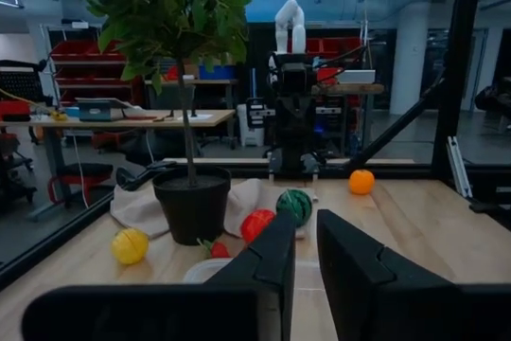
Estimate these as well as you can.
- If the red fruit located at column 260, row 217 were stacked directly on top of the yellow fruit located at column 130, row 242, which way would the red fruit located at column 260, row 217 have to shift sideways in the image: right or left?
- left
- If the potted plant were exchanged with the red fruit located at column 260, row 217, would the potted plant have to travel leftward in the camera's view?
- no
